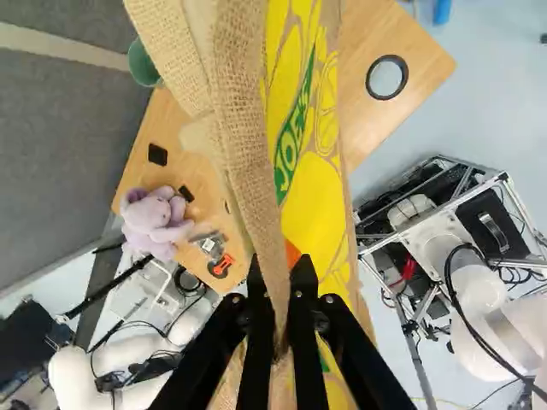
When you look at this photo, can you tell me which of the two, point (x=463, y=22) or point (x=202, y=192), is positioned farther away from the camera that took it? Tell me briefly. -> Point (x=463, y=22), it's more distant.
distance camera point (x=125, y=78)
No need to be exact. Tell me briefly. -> Depth: 0.55m.
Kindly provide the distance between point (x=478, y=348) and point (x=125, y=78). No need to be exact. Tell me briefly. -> Somewhere around 1.08m.
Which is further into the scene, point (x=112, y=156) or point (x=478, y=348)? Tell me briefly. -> It would be point (x=112, y=156).
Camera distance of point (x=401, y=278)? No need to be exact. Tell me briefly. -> It's about 0.91m away.
